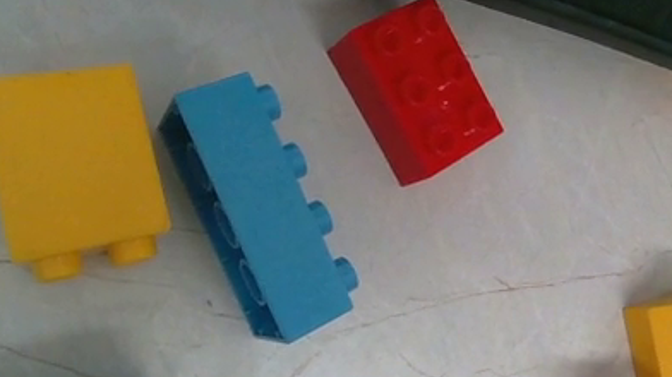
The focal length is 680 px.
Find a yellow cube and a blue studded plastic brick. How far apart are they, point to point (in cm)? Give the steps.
Yellow cube: pixel (66, 137), depth ≈ 14.1 cm
Blue studded plastic brick: pixel (234, 163), depth ≈ 15.7 cm
Gap across the image ≈ 3.1 cm
Depth gap = 15.7 - 14.1 = 1.6 cm
Distance = √(gap across the image² + depth gap²) = √(3.1² + 1.6²) = 3.5 cm
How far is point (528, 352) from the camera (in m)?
0.227
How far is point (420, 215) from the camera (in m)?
0.214
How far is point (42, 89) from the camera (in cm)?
14.0
